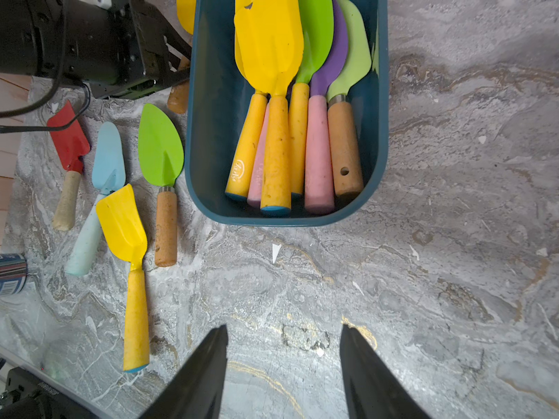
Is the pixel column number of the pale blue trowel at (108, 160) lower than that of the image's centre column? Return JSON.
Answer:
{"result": "yes"}
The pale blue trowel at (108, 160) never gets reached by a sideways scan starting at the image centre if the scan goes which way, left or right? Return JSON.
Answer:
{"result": "right"}
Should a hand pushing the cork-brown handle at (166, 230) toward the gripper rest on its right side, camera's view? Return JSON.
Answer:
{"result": "no"}
